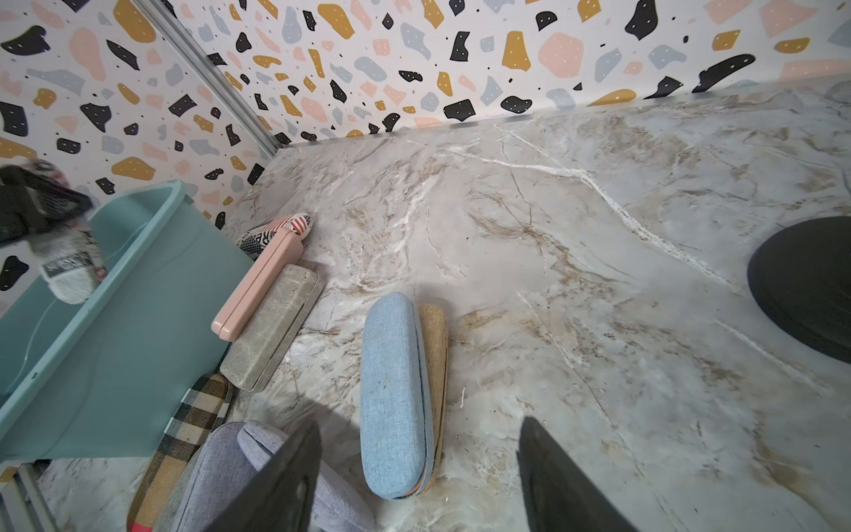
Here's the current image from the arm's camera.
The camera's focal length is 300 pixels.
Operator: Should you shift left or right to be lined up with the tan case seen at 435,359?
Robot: right
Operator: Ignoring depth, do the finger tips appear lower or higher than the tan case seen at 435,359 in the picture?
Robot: lower
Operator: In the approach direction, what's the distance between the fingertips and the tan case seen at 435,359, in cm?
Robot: around 15 centimeters
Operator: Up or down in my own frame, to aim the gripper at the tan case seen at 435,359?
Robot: down
